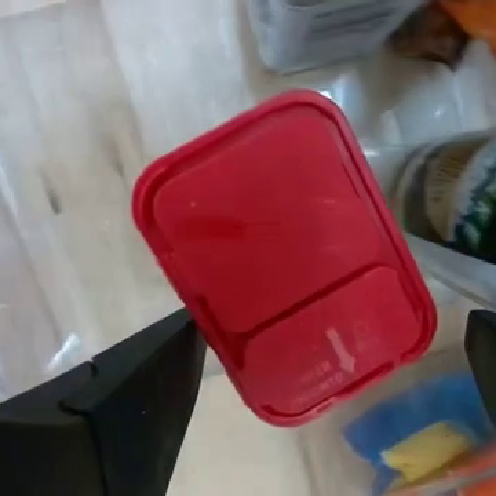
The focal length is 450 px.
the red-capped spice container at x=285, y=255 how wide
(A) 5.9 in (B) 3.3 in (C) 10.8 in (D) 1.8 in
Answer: D
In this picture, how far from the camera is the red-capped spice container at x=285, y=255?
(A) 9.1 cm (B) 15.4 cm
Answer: A
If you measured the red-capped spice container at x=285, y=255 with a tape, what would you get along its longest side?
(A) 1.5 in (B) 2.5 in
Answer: B
